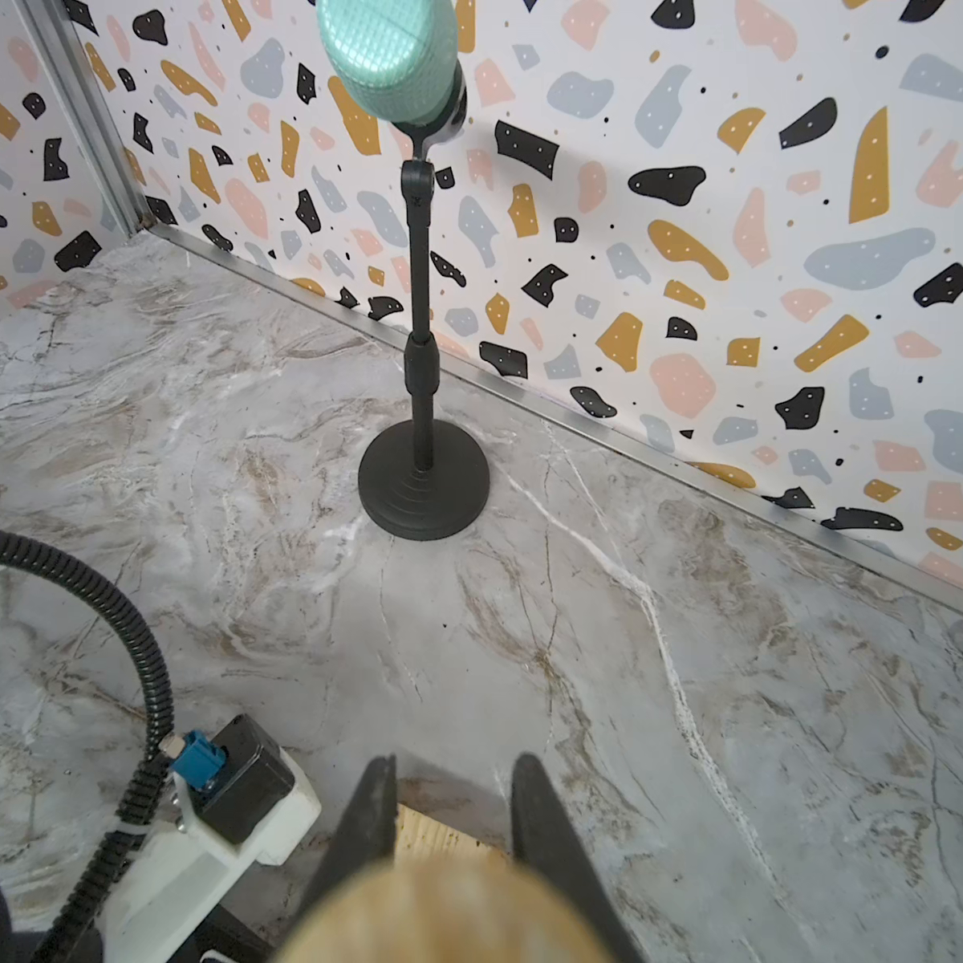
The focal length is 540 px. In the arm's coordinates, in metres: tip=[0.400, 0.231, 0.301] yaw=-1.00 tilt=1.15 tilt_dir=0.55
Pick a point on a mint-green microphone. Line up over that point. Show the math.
Mint-green microphone: at (388, 42)
Where the gripper would land: (436, 902)
Error right in the image ≈ -0.024 m
Error up in the image ≈ 0.179 m
Image right, in the arm's axes = (cos(yaw), sin(yaw)) = (cos(-1.00), sin(-1.00)) = (0.540, -0.841)
Image up, in the arm's axes = (-sin(yaw), cos(yaw)) = (0.841, 0.540)
Move = error right × image right + error up × image up = -0.024 × (0.540, -0.841) + 0.179 × (0.841, 0.540) = (0.138, 0.117) m
Target = tip + move = (0.400, 0.231) + (0.138, 0.117) = (0.538, 0.348) m
Distance to move = √(0.138² + 0.117²) = 0.181 m
Lined up before moving (within 0.02 m)? 0.181 ≥ 0.02, so no
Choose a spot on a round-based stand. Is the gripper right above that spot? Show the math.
Round-based stand: at (415, 503)
Where the gripper would land: (436, 902)
Error right in the image ≈ -0.025 m
Error up in the image ≈ 0.246 m
Image right, in the arm's axes = (cos(yaw), sin(yaw)) = (cos(-1.00), sin(-1.00)) = (0.540, -0.841)
Image up, in the arm's axes = (-sin(yaw), cos(yaw)) = (0.841, 0.540)
Move = error right × image right + error up × image up = -0.025 × (0.540, -0.841) + 0.246 × (0.841, 0.540) = (0.193, 0.154) m
Target = tip + move = (0.400, 0.231) + (0.193, 0.154) = (0.593, 0.385) m
Distance to move = √(0.193² + 0.154²) = 0.247 m
Lined up (within 0.02 m)? 0.247 ≥ 0.02, so no
